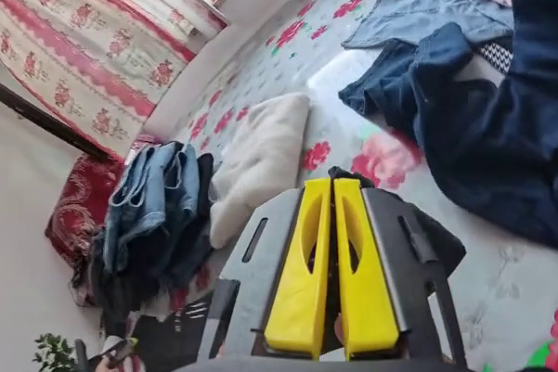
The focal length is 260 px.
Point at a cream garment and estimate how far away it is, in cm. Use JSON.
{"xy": [262, 160], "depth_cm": 58.0}
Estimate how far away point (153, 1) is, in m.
1.074
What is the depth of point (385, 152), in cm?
49.7
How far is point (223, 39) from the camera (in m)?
1.406
